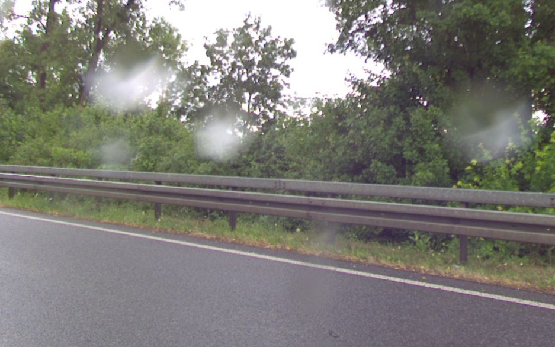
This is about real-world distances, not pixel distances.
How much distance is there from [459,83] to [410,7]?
1.63m

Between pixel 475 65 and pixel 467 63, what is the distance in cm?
24

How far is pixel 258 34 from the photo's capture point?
140 feet

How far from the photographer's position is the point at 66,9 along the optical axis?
33117 mm

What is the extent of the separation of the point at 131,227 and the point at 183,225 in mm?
915

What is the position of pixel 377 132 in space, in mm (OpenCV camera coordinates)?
(1683, -684, 10022)

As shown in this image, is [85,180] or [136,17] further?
[136,17]

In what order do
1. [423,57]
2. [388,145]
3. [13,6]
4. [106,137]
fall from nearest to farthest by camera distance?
1. [388,145]
2. [423,57]
3. [106,137]
4. [13,6]

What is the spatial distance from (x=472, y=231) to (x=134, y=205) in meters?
8.64

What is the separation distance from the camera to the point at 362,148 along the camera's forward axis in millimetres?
10348

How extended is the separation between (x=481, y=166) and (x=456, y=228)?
2.74 metres

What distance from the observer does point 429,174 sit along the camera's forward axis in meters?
8.83

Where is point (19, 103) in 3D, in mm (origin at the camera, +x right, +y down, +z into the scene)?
(-15515, -4104, 35082)

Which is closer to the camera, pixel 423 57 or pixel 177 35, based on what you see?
pixel 423 57

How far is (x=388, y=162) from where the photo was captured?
1074 centimetres

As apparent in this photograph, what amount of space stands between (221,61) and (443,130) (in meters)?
32.4

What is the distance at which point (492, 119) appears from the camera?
403 inches

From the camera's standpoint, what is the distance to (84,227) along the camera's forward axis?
33.7 feet

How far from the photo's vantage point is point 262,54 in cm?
4554

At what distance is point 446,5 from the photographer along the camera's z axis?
1079 centimetres

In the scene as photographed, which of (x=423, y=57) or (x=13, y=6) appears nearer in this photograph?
(x=423, y=57)

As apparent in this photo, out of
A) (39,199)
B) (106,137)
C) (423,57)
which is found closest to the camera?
(423,57)

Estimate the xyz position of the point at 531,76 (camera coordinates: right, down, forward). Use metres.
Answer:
(3.82, -1.42, 8.89)
